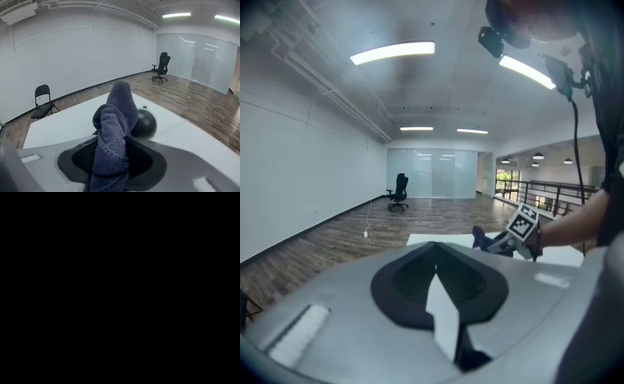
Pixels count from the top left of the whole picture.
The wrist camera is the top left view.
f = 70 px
* **pixel (92, 55) distance from viewpoint (centimeters):** 218
* **depth reading for pixel (77, 128) (centimeters):** 22
* **distance from pixel (76, 87) to pixel (94, 33) (centimeters):** 189
* **depth to pixel (94, 33) (centimeters):** 190
* **pixel (69, 79) depth from viewpoint (centimeters):** 202
